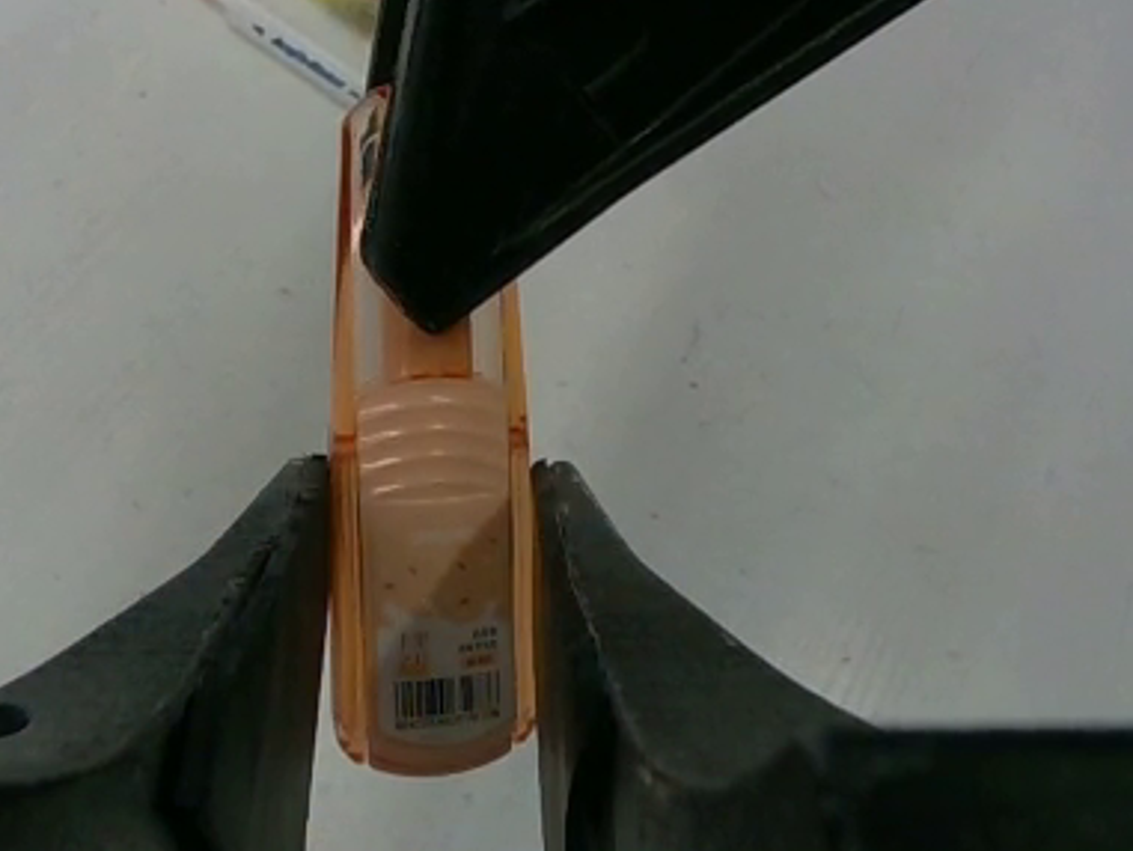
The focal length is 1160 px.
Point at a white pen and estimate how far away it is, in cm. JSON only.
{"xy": [254, 25], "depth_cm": 41.2}
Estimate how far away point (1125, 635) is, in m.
0.34
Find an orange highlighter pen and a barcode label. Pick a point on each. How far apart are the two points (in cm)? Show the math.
Orange highlighter pen: pixel (432, 516), depth ≈ 13.5 cm
Barcode label: pixel (474, 694), depth ≈ 13.8 cm
Offset in the image plane ≈ 2.3 cm
Depth offset = 13.8 - 13.5 = 0.3 cm
Distance = √(offset in the image plane² + depth offset²) = √(2.3² + 0.3²) = 2.3 cm
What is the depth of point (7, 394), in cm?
33.9
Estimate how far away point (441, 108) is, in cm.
12.6
